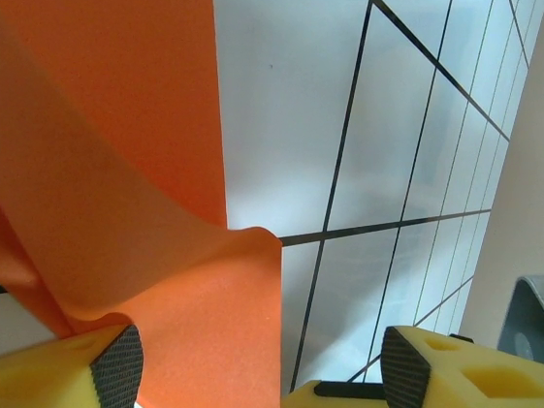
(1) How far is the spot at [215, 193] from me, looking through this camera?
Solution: 10.8 centimetres from the camera.
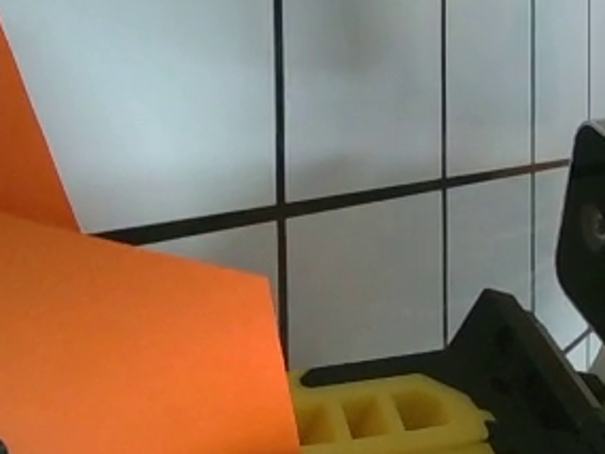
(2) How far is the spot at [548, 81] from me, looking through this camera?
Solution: 39.7 centimetres from the camera.
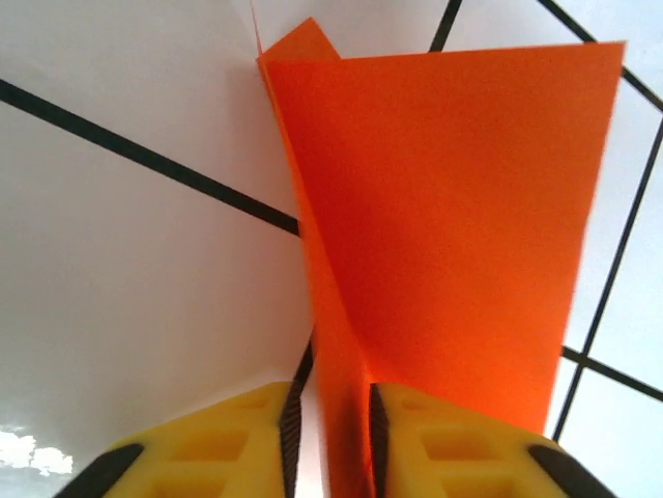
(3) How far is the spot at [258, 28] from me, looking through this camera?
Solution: 9.8 centimetres from the camera.
